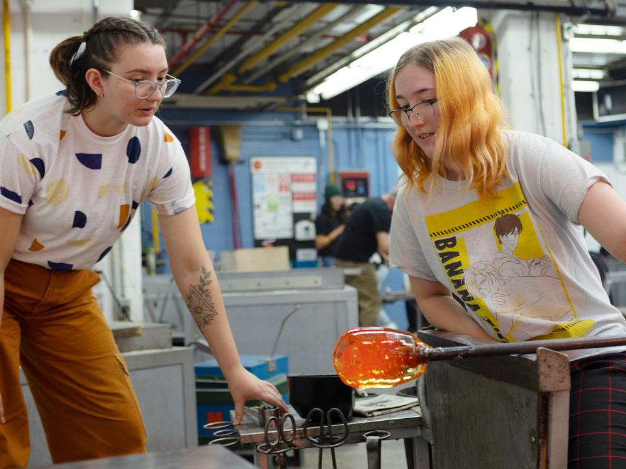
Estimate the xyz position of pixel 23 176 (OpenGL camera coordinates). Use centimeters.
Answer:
(-61, 12, -158)

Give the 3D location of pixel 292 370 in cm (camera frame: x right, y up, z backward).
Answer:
(-12, -80, -445)

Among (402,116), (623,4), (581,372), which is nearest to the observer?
(581,372)

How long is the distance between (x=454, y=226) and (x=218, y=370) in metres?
2.09

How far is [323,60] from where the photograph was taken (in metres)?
9.45

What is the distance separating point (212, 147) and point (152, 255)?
2087 mm

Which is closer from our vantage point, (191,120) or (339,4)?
(339,4)

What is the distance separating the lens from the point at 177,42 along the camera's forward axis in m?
8.73

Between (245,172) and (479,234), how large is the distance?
8.10 m

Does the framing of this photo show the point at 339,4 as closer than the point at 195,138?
Yes

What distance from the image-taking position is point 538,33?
5.40 meters

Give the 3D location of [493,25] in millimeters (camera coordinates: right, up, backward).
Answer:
(1324, 1540, -5524)

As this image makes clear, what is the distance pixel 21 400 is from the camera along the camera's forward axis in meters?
1.79

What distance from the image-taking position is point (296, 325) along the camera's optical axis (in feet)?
14.6

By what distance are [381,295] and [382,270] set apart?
2140 millimetres

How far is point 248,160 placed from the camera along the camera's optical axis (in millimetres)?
9539

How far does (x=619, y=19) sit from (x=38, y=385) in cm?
579

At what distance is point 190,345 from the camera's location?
12.8 ft

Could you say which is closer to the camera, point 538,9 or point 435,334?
point 435,334

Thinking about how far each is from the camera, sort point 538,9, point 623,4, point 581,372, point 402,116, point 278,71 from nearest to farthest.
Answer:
point 581,372 → point 402,116 → point 538,9 → point 623,4 → point 278,71

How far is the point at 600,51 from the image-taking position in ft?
25.6

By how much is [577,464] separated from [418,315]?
4654 mm

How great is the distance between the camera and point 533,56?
5.38 m
